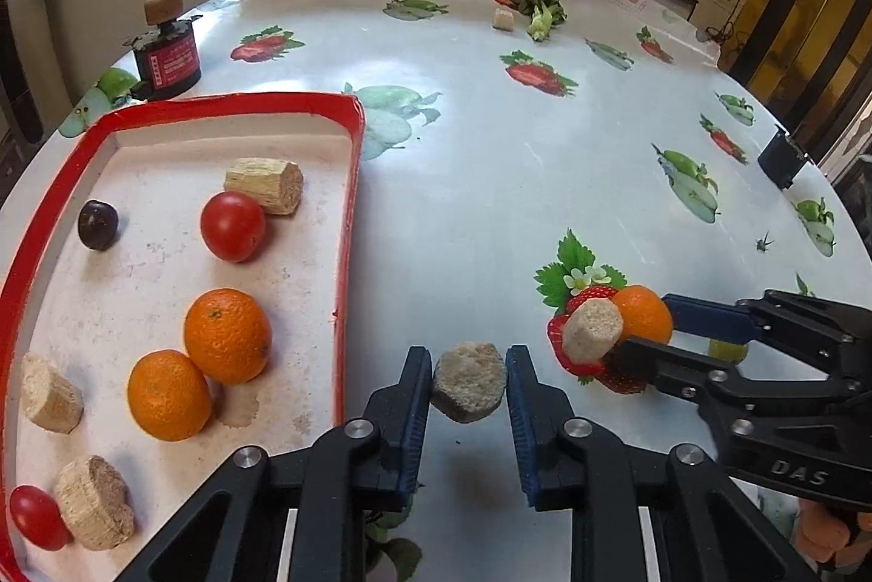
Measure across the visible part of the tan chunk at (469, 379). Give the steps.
Real span ≈ 2.7 cm
Edge pixels: (464, 424), (475, 341)
Span in pixels = √((475 − 464)² + (424 − 341)²) = 84 px
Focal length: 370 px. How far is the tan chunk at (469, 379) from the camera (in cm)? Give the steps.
Distance from the camera = focal length × real span ÷ span in pixels = 370 × 2.7 ÷ 84 = 11.9 cm
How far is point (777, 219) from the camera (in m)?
0.305
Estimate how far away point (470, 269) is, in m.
0.182
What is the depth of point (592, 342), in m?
0.147
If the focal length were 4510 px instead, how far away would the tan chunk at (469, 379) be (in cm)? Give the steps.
Distance from the camera = focal length × real span ÷ span in pixels = 4510 × 2.7 ÷ 84 = 145.0 cm
